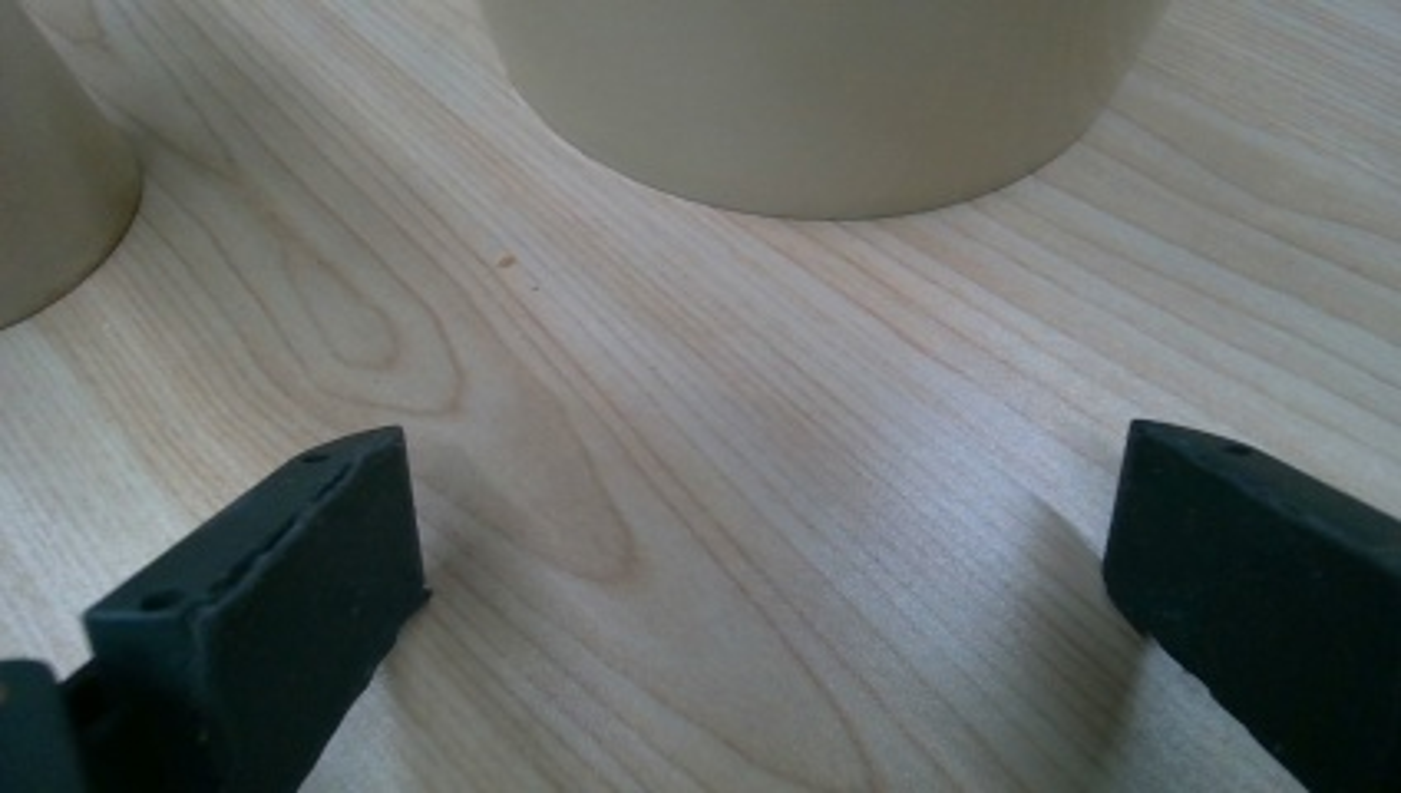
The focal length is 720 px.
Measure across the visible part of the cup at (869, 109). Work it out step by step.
Real size ≈ 10.1 cm
Edge pixels: (533, 109), (1098, 109)
Size in the image = 1098 - 533 = 565 px
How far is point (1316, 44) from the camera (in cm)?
14.5
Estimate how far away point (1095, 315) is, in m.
0.115
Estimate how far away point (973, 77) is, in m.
0.103
